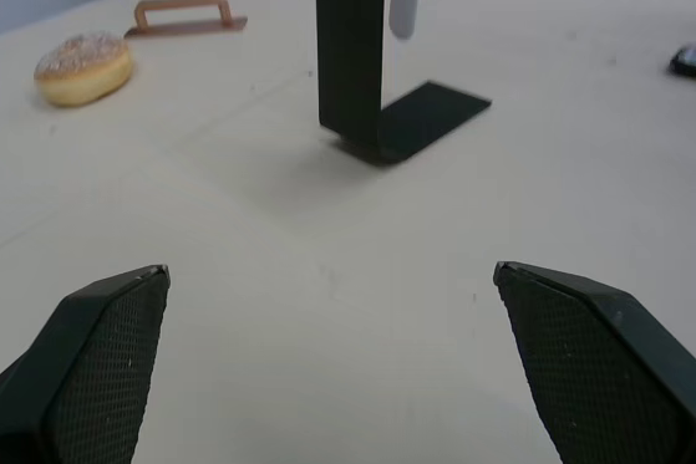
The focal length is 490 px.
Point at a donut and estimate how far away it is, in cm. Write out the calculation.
Location: (89, 65)
Endpoints: (40, 90), (127, 46)
Apparent size = sqrt((127 - 40)**2 + (90 - 46)**2) = 97 px
Actual size ~ 8.6 cm
Depth = focal length * actual size / apparent size = 490 * 8.6 / 97 = 43.4 cm
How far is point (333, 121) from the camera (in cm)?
29.9
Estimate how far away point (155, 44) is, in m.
0.505
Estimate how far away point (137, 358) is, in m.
0.084
